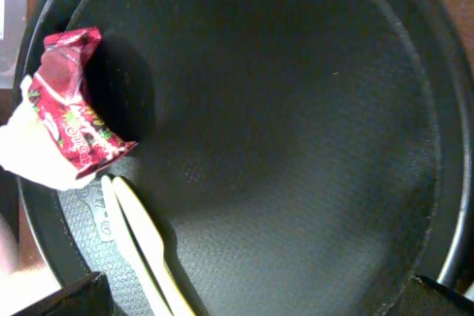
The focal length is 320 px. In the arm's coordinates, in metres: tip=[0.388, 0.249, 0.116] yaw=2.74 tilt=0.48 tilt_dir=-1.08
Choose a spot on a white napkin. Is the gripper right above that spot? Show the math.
White napkin: pixel (17, 146)
Where the gripper would land: (327, 204)
Offset right in the picture ≈ -0.240 m
Offset up in the picture ≈ 0.034 m
Picture right, in the arm's axes = (cos(yaw), sin(yaw)) = (cos(2.74), sin(2.74)) = (-0.920, 0.391)
Picture up, in the arm's axes = (-sin(yaw), cos(yaw)) = (-0.391, -0.920)
Move = offset right × picture right + offset up × picture up = -0.240 × (-0.920, 0.391) + 0.034 × (-0.391, -0.920) = (0.208, -0.125) m
Target = tip + move = (0.388, 0.249) + (0.208, -0.125) = (0.596, 0.124) m
Length of the move = √(0.208² + (-0.125)²) = 0.243 m
Lined up (within 0.02 m)? 0.243 ≥ 0.02, so no
